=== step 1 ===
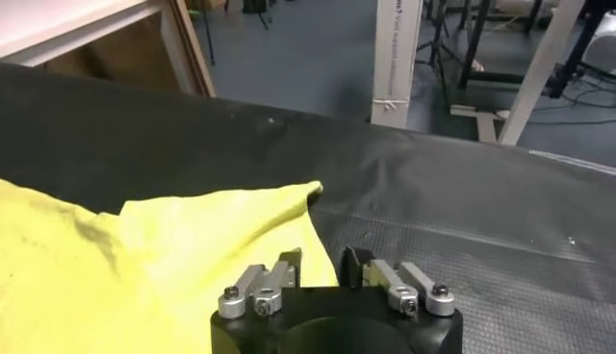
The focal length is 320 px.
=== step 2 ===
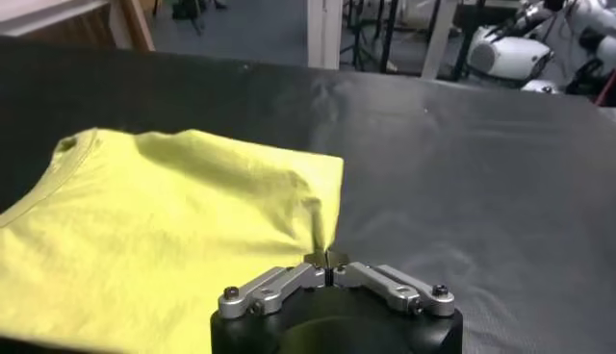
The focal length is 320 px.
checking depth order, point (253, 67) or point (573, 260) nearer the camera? point (573, 260)
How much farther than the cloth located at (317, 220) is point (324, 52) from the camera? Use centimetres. 84.7 cm
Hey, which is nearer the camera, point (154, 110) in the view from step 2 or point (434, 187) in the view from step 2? point (434, 187) in the view from step 2
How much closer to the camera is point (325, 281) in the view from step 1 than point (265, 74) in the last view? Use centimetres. 25.4 cm
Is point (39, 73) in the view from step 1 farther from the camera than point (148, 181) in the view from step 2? yes
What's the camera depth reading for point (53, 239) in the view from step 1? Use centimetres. 25.2 cm
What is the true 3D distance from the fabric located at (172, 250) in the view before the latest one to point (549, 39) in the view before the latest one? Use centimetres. 118.0 cm
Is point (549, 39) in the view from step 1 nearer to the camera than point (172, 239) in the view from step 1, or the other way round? point (172, 239) in the view from step 1
